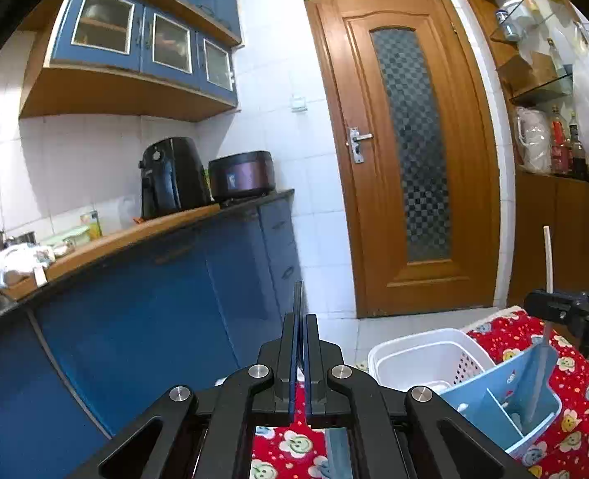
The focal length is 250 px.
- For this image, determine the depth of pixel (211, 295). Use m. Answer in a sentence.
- Measured from the camera, pixel (211, 295) is 0.663 m away.
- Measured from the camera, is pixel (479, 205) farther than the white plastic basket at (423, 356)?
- yes
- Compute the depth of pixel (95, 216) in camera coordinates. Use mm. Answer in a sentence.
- Seen from the camera, pixel (95, 216) lies at a depth of 706 mm.
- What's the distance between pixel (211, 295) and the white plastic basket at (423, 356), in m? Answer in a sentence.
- The Euclidean distance from pixel (211, 295) to the white plastic basket at (423, 356) measures 0.558 m.
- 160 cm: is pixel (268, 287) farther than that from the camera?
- no
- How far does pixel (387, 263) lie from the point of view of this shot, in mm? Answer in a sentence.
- Looking through the camera, pixel (387, 263) is about 1287 mm away.
